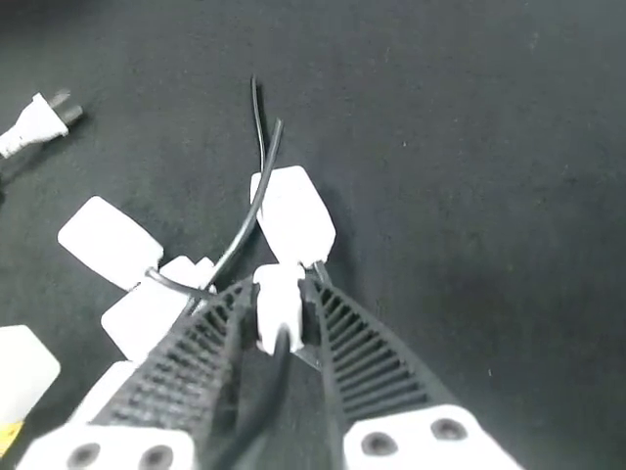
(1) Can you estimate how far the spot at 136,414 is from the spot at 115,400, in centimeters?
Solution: 0.6 centimeters.
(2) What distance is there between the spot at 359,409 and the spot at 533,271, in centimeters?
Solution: 16.7 centimeters.
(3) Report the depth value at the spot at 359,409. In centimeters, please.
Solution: 8.5 centimeters.
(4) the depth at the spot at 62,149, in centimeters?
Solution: 27.3 centimeters.
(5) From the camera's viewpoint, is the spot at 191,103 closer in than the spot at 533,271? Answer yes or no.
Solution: No.
